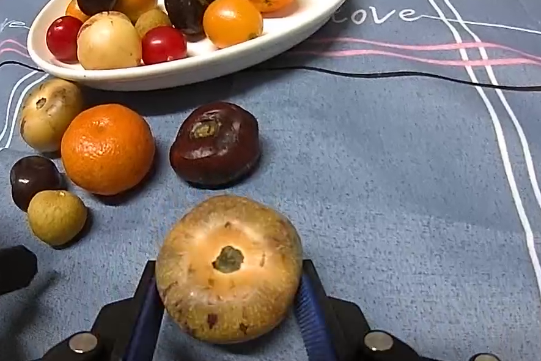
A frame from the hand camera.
Looking at this photo, what's the depth of the pale striped melon?
0.186 metres
Looking at this photo, what's the depth of the tan round fruit at pixel (230, 265)?
0.102 metres
Looking at this photo, what's the depth of the small yellow-green fruit at pixel (56, 217)?
0.149 metres
Looking at this photo, what's the depth of the dark plum?
0.164 metres
Looking at this photo, what's the depth of the dark purple fruit at pixel (215, 141)?
0.161 metres
Q: distance between the small yellow-green fruit at pixel (56, 217) and the pale striped melon at pixel (48, 113)?
0.068 metres
